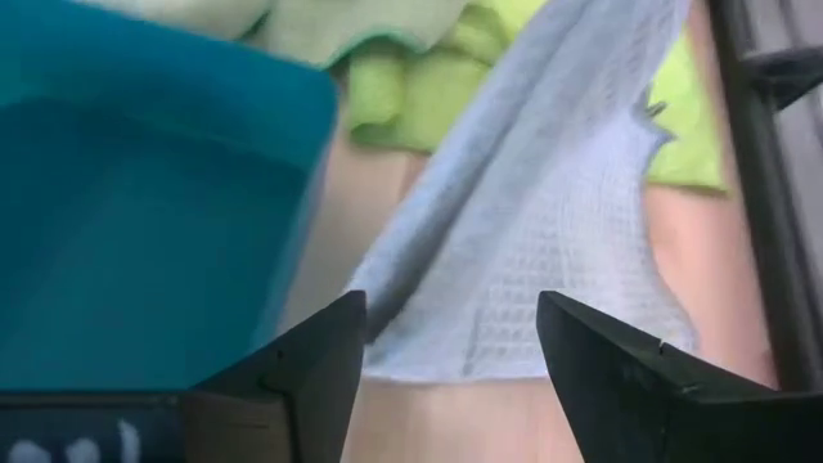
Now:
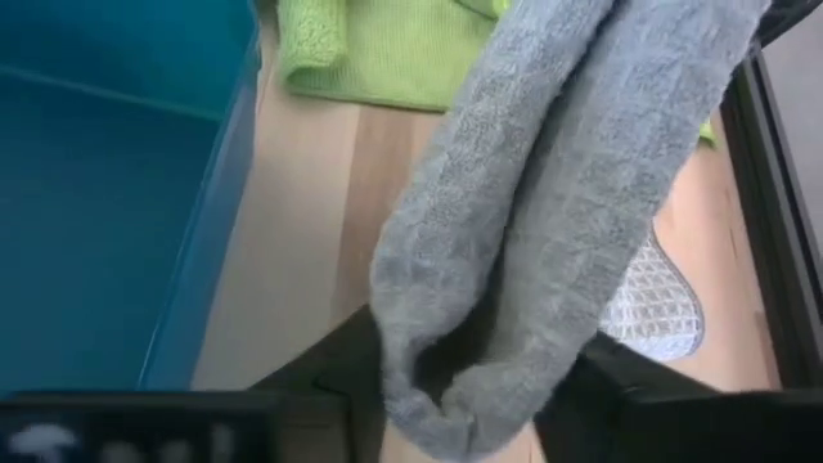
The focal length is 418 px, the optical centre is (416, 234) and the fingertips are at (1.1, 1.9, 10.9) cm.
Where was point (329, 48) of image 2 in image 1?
[387, 108]
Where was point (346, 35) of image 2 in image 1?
[401, 98]
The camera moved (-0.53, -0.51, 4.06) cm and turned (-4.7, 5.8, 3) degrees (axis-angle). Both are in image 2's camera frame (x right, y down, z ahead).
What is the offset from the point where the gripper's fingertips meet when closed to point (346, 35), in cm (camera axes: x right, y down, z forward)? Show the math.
Match in image 1: (401, 98)
Lens distortion: small
Corrected for the turn = (401, 98) rotated by (4.7, -5.8, -3) degrees = (349, 60)
Parallax in y = 60 − 35 = 25 px
Pixels from centre = 60 − 234 = -174 px
Depth = (focal length × move down − pixels from centre × move ahead) / parallax = (418 × (-0.51) − (-174) × 4.06) / 25 = (-213.18 − (-706.44)) / 25 = 493.26 / 25 = 19.7 cm
Right of the camera = (x − centre x) × depth / focal length = (346 − 416) × 19.7 / 418 = -3.3 cm
Down from the camera = (y − centre y) × depth / focal length = (35 − 234) × 19.7 / 418 = -9.4 cm
Offset = (right, down, depth) − fingertips = (-3.3, -9.4, 19.7) − (1.1, 1.9, 10.9) = (-4.4, -11.3, 8.8) cm
Between the fingers? no
